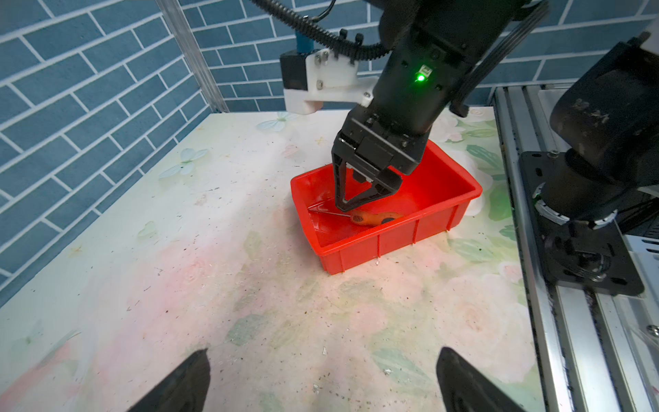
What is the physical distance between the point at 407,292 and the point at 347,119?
7.20 inches

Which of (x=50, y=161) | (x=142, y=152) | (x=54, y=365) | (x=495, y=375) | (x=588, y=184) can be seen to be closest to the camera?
(x=495, y=375)

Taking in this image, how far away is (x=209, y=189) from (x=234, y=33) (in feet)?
1.283

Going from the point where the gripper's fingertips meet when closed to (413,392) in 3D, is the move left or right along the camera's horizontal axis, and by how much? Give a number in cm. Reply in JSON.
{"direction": "right", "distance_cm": 8.0}

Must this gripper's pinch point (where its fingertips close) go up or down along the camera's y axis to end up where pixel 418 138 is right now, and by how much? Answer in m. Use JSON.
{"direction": "up", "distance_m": 0.113}

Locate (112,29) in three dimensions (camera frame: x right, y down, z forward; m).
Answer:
(-0.450, -0.372, 0.490)

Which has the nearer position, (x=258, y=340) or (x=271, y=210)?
(x=258, y=340)

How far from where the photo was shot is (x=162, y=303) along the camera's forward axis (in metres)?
0.306

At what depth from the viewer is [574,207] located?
250 millimetres

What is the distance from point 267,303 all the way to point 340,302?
89 mm

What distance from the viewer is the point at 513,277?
24.8 cm

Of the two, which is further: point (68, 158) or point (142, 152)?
point (142, 152)

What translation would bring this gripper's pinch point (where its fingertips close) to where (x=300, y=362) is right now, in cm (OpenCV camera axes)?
(-2.4, 8.8, 13.9)

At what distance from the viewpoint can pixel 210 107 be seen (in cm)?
72.8

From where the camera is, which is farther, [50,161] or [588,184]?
[50,161]

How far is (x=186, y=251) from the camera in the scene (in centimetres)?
35.5

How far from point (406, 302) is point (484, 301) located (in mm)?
78

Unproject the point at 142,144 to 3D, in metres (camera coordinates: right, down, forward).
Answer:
(-0.450, -0.165, 0.569)

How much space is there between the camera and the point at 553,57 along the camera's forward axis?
0.414 m

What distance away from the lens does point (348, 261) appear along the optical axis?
268 millimetres

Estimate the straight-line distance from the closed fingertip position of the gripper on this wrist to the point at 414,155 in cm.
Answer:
14.7

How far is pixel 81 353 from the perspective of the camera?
0.929ft

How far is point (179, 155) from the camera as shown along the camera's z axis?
0.543m

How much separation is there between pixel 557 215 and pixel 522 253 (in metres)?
0.059

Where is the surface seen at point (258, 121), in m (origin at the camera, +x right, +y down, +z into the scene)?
(-0.164, -0.221, 0.578)

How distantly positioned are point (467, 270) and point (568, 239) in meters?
0.105

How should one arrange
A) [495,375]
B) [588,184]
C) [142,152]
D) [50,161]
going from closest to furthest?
[495,375]
[588,184]
[50,161]
[142,152]
